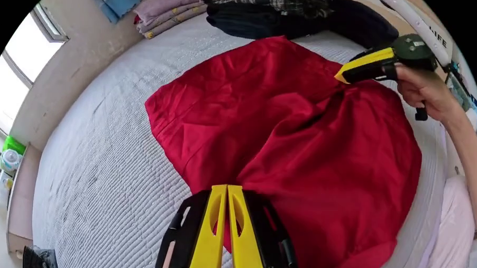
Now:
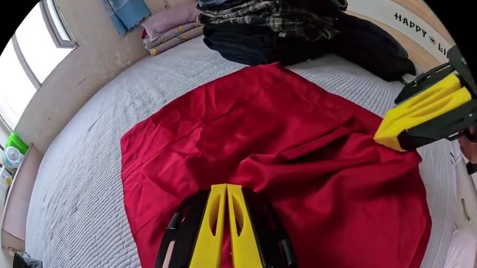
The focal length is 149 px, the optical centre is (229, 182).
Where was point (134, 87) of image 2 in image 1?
[137, 67]
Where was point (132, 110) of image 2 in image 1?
[144, 84]
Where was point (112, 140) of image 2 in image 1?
[128, 111]
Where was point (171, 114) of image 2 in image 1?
[194, 77]
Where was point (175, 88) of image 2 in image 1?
[187, 61]
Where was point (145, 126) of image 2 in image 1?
[171, 87]
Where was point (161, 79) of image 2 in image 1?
[167, 56]
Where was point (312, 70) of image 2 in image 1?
[312, 43]
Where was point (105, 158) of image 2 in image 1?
[124, 127]
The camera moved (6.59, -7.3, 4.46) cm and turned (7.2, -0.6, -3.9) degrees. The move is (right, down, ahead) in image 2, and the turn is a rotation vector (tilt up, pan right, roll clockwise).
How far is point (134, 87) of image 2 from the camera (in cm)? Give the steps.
In image 1: (137, 67)
Lens distortion: too large to triangulate
Estimated depth ≈ 63.9 cm
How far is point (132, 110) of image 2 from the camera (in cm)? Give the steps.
In image 1: (144, 84)
Lens distortion: too large to triangulate
Estimated depth ≈ 46.1 cm
